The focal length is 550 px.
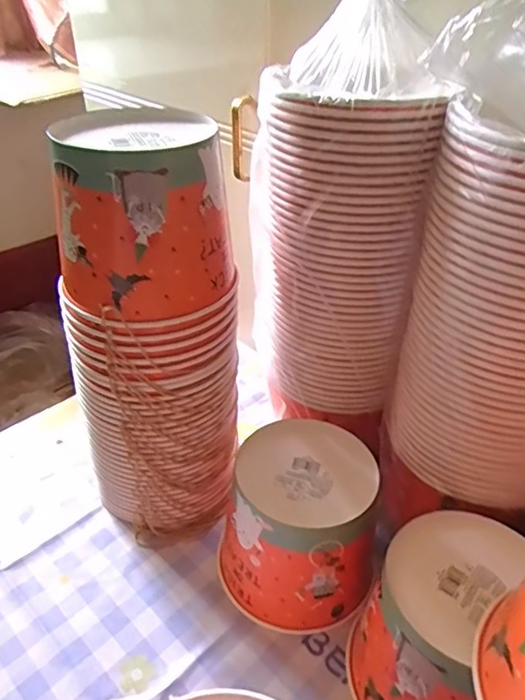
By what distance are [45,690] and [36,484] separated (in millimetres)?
235

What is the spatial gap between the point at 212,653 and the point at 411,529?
0.703 feet

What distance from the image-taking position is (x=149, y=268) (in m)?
0.43

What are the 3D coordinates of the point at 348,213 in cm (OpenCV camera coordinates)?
(7.1, -11.1, 44.5)

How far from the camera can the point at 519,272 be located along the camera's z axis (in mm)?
356

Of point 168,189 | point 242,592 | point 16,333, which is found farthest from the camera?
point 16,333

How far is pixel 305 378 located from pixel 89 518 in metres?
0.28

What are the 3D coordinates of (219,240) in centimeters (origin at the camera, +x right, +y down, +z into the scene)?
(-3.7, -9.3, 46.4)

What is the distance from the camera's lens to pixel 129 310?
43.7cm

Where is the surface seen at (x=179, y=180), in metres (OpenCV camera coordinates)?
(-0.062, -0.127, 0.409)

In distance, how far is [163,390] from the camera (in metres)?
0.49

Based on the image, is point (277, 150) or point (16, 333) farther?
point (16, 333)

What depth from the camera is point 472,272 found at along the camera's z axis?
375 millimetres

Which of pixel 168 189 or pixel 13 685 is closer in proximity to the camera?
pixel 168 189

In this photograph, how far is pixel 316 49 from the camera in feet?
1.50

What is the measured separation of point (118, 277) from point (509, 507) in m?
0.38

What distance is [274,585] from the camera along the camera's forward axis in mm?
489

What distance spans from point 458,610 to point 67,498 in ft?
1.42

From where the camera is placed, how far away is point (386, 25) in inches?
16.85

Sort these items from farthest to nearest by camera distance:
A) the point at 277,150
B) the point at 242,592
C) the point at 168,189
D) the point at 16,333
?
the point at 16,333 → the point at 242,592 → the point at 277,150 → the point at 168,189

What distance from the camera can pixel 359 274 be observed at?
1.559ft

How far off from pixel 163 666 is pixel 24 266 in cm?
87.0
